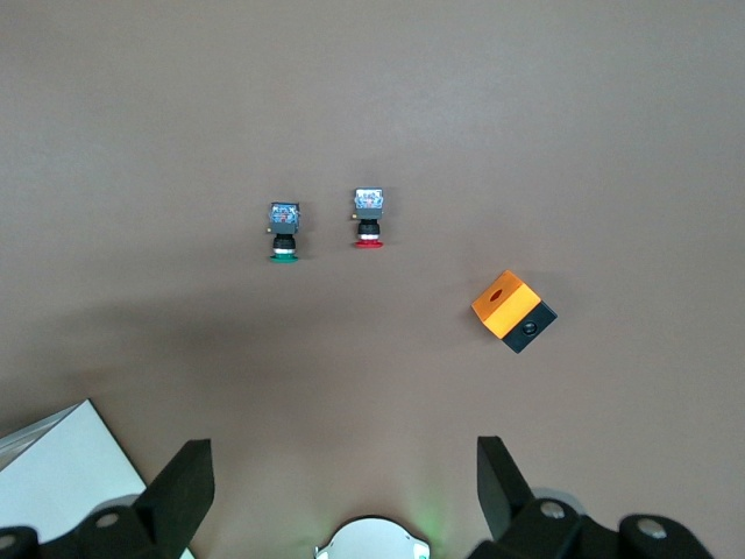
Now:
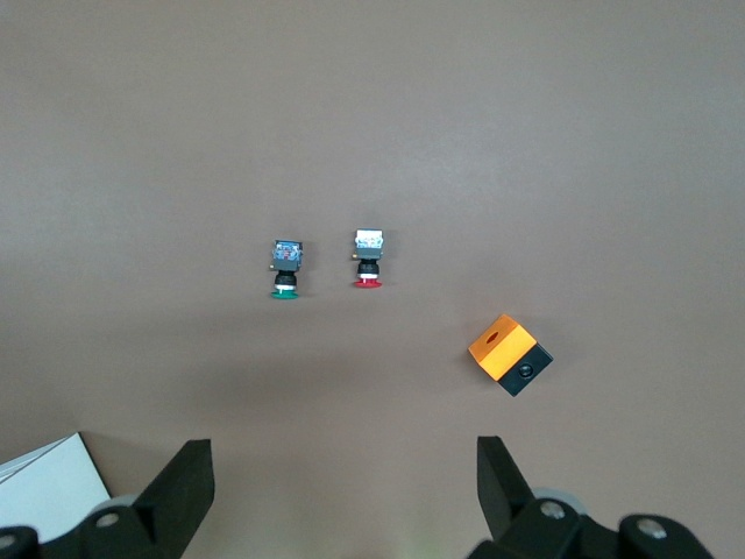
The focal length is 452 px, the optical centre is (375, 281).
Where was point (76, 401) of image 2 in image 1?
[82, 369]
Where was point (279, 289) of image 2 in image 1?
[278, 253]
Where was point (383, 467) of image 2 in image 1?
[389, 420]
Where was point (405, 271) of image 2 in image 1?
[407, 230]
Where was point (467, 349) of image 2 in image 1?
[470, 306]
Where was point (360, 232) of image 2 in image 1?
[359, 191]
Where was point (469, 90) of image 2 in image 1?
[472, 31]
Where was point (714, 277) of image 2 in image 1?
[721, 227]
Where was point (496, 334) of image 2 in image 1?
[500, 292]
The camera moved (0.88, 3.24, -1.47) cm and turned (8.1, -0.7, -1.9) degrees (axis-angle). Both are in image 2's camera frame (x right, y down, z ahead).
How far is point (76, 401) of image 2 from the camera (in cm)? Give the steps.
Match in image 1: (82, 369)
Lens distortion: small
Corrected for the turn = (82, 369) rotated by (-8.1, 0.7, 1.9) degrees = (75, 426)
Parallax in y = 426 - 401 = 25 px
Pixels from centre = 426 - 281 = 145 px
Depth = (focal length * move down - pixels from centre * move ahead) / parallax = (452 * 3.24 - 145 * (-1.47)) / 25 = (1464.48 - (-213.15)) / 25 = 1677.63 / 25 = 67.1 cm
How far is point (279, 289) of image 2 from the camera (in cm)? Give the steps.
Match in image 1: (278, 253)
Lens distortion: small
Corrected for the turn = (278, 253) rotated by (-8.1, 0.7, 1.9) degrees = (284, 314)
Parallax in y = 314 - 289 = 25 px
Pixels from centre = 314 - 281 = 33 px
Depth = (focal length * move down - pixels from centre * move ahead) / parallax = (452 * 3.24 - 33 * (-1.47)) / 25 = (1464.48 - (-48.51)) / 25 = 1512.99 / 25 = 60.5 cm
